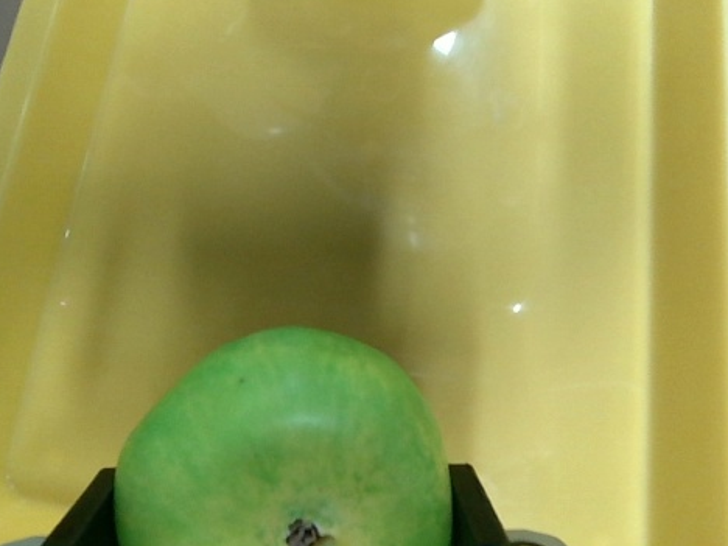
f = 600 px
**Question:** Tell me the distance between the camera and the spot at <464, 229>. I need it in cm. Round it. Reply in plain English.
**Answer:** 22 cm or so.

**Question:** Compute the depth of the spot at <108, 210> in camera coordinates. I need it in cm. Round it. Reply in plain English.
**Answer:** It's roughly 22 cm from the lens.

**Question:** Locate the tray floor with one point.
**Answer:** <556, 231>

